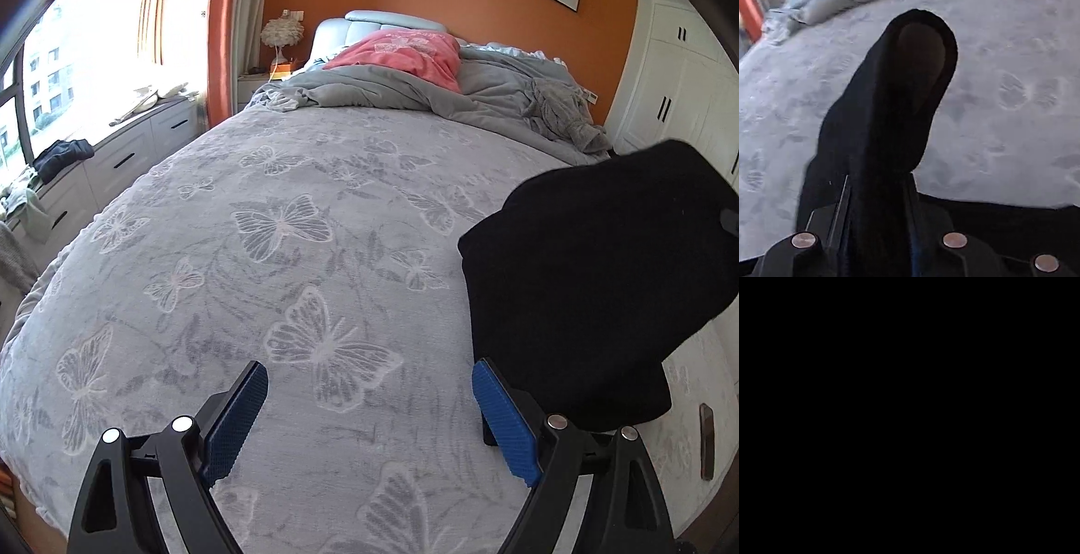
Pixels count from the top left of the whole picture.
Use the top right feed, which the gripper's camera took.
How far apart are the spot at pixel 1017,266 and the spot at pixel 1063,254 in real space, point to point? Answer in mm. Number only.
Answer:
271
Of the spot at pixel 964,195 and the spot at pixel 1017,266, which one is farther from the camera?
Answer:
spot at pixel 964,195
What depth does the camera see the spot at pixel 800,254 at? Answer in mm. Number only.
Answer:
75
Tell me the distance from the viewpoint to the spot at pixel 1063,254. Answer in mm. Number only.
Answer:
289
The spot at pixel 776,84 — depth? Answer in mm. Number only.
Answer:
712
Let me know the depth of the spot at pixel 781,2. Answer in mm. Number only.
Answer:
1750
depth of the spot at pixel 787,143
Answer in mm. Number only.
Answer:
538
